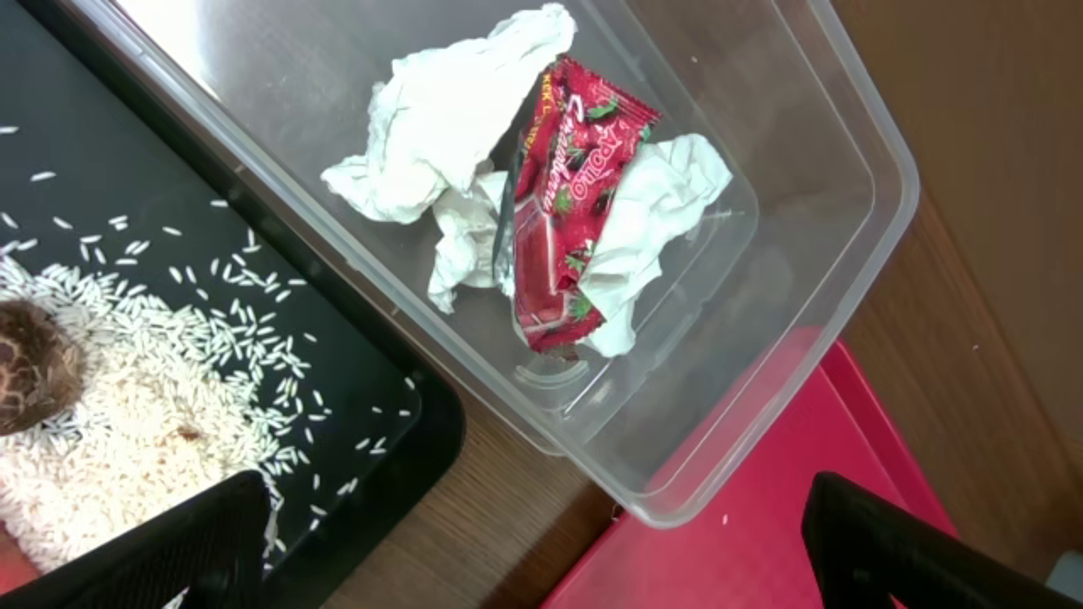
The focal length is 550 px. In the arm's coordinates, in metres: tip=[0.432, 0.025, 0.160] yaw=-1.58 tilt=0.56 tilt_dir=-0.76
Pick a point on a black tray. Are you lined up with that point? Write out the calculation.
Black tray: at (85, 137)
Spot straight below the gripper: (393, 361)
Gap right in the picture ≈ -0.112 m
Gap up in the picture ≈ 0.089 m
Picture right, in the arm's axes = (cos(yaw), sin(yaw)) = (cos(-1.58), sin(-1.58)) = (-0.009, -1.000)
Picture up, in the arm's axes = (-sin(yaw), cos(yaw)) = (1.000, -0.009)
Move = gap right × picture right + gap up × picture up = -0.112 × (-0.009, -1.000) + 0.089 × (1.000, -0.009) = (0.090, 0.111) m
New position = tip + move = (0.432, 0.025) + (0.090, 0.111) = (0.522, 0.136) m
Distance to move = √(0.090² + 0.111²) = 0.143 m
Lined up (within 0.02 m)? 0.143 ≥ 0.02, so no
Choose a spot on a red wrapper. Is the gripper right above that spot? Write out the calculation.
Red wrapper: at (593, 124)
Spot straight below the gripper: (393, 361)
Gap right in the picture ≈ 0.080 m
Gap up in the picture ≈ 0.107 m
Picture right, in the arm's axes = (cos(yaw), sin(yaw)) = (cos(-1.58), sin(-1.58)) = (-0.009, -1.000)
Picture up, in the arm's axes = (-sin(yaw), cos(yaw)) = (1.000, -0.009)
Move = gap right × picture right + gap up × picture up = 0.080 × (-0.009, -1.000) + 0.107 × (1.000, -0.009) = (0.106, -0.081) m
New position = tip + move = (0.432, 0.025) + (0.106, -0.081) = (0.538, -0.056) m
Distance to move = √(0.106² + (-0.081)²) = 0.133 m
Lined up (within 0.02 m)? 0.133 ≥ 0.02, so no
